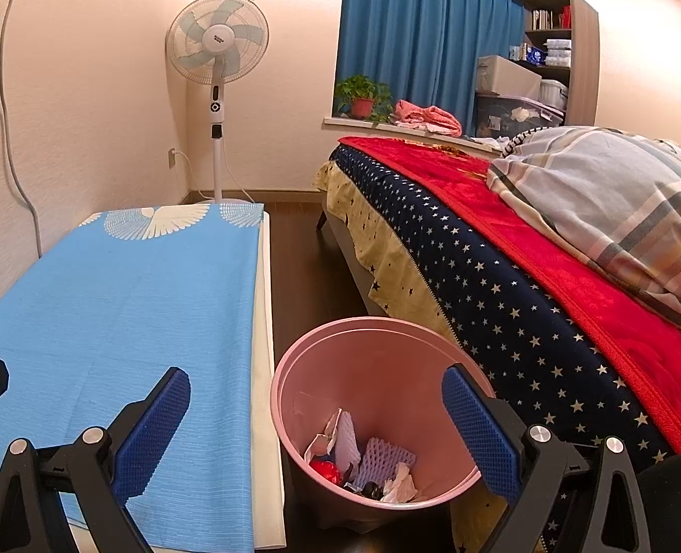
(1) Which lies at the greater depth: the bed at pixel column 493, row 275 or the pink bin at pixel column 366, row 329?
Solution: The pink bin.
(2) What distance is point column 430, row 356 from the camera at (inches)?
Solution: 15.4in.
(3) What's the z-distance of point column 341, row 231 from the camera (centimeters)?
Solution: 101.2cm.
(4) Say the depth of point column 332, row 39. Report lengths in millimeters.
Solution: 1287mm.
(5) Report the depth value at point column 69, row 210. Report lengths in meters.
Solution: 0.488m.
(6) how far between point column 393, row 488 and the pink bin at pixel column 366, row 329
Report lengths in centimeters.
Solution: 23.4cm.
